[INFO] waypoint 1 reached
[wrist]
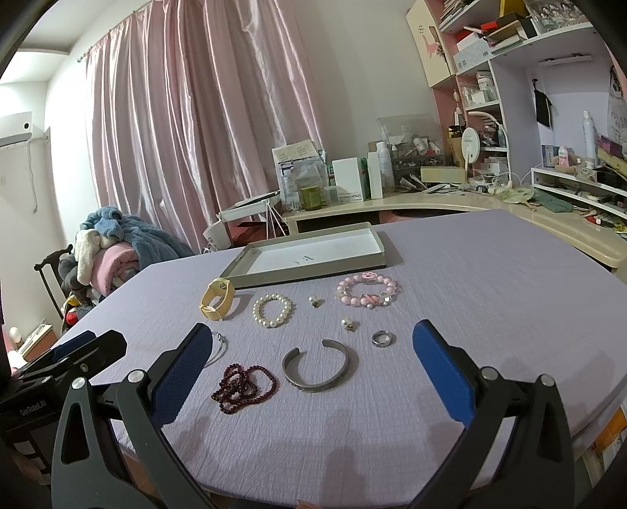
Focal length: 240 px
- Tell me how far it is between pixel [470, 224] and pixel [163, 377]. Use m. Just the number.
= 0.604
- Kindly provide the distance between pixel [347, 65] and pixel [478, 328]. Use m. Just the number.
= 1.394
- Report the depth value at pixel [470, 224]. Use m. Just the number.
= 0.482
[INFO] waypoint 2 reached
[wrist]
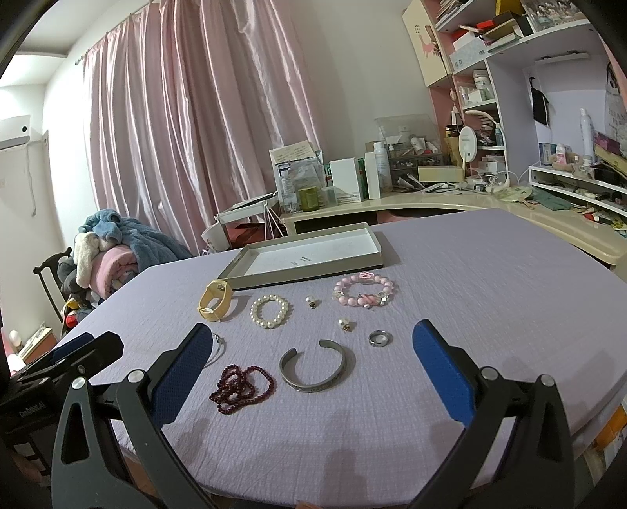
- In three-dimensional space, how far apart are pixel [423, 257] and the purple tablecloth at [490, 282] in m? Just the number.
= 0.136
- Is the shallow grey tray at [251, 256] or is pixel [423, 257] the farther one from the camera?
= shallow grey tray at [251, 256]
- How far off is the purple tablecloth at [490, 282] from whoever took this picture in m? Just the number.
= 0.272
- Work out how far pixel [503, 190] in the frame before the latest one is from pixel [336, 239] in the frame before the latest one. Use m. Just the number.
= 0.731
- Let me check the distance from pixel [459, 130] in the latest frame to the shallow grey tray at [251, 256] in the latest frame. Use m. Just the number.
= 1.150
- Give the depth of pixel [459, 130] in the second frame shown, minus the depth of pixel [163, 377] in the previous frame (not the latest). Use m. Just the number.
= 0.876
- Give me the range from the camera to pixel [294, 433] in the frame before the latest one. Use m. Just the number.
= 0.158
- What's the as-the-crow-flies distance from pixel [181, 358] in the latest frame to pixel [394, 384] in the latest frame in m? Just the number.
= 0.179
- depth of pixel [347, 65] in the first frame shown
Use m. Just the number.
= 1.029
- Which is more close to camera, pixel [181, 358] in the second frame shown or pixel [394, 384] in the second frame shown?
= pixel [181, 358] in the second frame shown
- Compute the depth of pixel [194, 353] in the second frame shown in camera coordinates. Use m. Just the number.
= 0.087
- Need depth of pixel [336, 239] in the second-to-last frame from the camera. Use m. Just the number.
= 0.563
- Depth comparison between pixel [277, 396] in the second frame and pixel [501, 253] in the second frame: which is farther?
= pixel [501, 253] in the second frame
